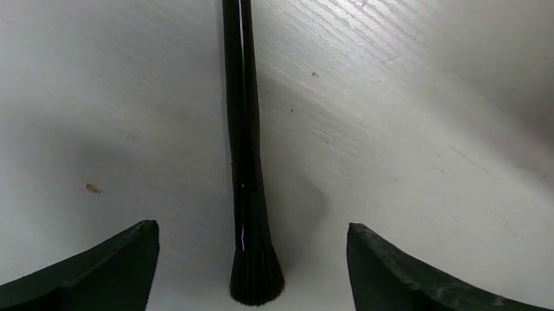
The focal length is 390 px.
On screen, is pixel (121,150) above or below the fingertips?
above
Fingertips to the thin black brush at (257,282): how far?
38 mm
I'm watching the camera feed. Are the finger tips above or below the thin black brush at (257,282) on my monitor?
above
